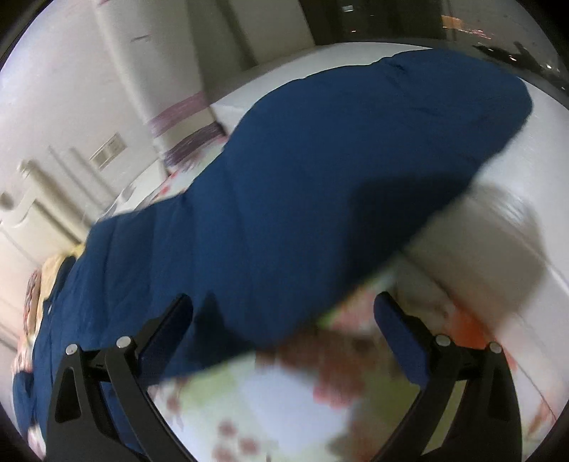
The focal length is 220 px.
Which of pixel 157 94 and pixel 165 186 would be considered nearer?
pixel 157 94

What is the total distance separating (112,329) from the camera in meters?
0.119

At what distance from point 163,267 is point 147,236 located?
42 mm

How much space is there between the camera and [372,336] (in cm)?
10.1

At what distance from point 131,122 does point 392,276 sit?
3.398 feet

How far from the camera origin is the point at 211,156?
28.7 cm

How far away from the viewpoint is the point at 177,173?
0.295m

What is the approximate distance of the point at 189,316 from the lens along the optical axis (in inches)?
4.18

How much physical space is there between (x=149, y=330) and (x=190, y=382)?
7.4cm

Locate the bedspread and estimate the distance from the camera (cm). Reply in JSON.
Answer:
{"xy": [270, 401], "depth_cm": 9.6}

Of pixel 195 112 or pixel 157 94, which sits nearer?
pixel 157 94

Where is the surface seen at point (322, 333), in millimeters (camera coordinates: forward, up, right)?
(112, -55, 21)

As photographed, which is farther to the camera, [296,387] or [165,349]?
[296,387]

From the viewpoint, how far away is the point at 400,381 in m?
0.080

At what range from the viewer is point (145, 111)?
21.7cm

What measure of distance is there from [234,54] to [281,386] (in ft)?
1.902

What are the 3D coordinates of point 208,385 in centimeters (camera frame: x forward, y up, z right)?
(11.0, -9.7, -4.8)

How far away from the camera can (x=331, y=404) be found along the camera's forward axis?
0.282 ft
